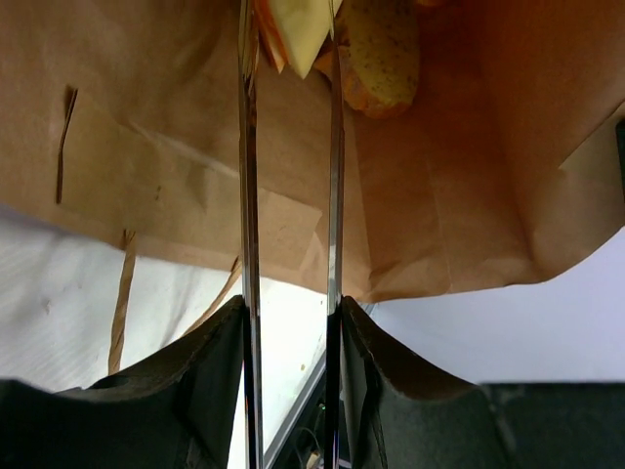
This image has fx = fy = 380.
What's the 3D distance the pale yellow wedge at pixel (298, 24) to the speckled golden loaf at pixel (383, 54)?
a: 10.7 cm
b: 6.2 cm
Answer: a
closer to camera: the pale yellow wedge at pixel (298, 24) or point (490, 32)?
a: point (490, 32)
b: the pale yellow wedge at pixel (298, 24)
Answer: b
camera to the speckled golden loaf at pixel (383, 54) distance pls
a: 29.6 cm
b: 15.2 cm
c: 7.8 cm
d: 4.0 cm
Answer: a
Looking at this photo, what's the depth of point (527, 252)?
a: 16.8 cm
b: 10.9 cm
c: 7.1 cm
d: 25.7 cm
Answer: d
Looking at this photo, what's the depth of point (460, 125)?
a: 55.8 cm
b: 29.6 cm
Answer: b
Find which of point (84, 364) and point (520, 142) lies farther from the camera.
a: point (520, 142)
b: point (84, 364)
Answer: a
delta depth point (457, 75) vs point (36, 332)?
a: 15.9 cm
b: 3.4 cm
c: 1.6 cm
d: 7.4 cm
Answer: a
